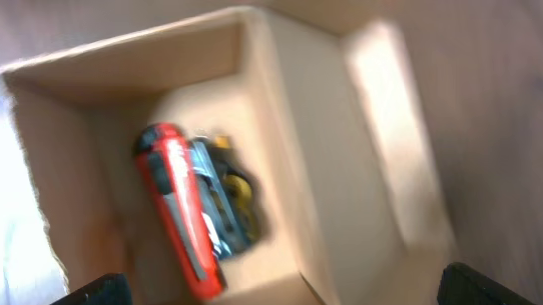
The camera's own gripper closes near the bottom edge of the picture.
hand lined up w/ the red box cutter at x=160, y=150 to within 5cm?
(A) Yes (B) No
B
How far does the TCP still need to travel forward to reach the level of the red box cutter at x=160, y=150?
(A) 8cm (B) 16cm
B
